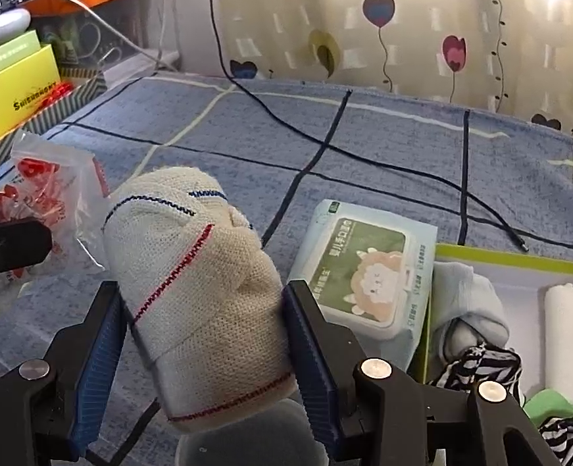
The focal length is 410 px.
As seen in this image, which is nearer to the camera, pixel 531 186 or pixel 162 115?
pixel 531 186

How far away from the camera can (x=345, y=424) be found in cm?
7.5

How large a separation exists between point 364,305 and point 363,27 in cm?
42.5

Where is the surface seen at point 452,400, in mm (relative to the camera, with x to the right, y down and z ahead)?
(38, 37, 80)

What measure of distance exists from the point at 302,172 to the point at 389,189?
0.297 feet

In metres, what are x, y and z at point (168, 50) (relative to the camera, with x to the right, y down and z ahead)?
(-0.231, -0.370, 0.735)

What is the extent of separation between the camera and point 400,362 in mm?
203

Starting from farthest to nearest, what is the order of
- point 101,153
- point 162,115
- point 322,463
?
point 162,115, point 101,153, point 322,463

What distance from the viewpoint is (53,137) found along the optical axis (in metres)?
0.458

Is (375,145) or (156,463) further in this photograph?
(375,145)

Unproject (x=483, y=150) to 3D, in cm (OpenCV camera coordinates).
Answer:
(24.2, -9.0, 44.0)

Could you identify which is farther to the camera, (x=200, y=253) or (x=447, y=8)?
(x=447, y=8)

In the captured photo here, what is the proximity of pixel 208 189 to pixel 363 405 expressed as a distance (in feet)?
0.242

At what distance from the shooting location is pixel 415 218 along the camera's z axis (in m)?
0.353

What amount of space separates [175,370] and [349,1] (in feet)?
1.708

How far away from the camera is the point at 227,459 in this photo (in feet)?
0.555

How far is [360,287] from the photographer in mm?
227

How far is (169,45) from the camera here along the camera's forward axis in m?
0.730

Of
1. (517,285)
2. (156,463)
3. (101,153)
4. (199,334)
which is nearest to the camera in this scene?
(199,334)

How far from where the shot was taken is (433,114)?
19.15 inches

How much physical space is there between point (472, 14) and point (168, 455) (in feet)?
1.938

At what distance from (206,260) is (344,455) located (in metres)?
0.058

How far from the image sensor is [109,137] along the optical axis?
1.519 feet
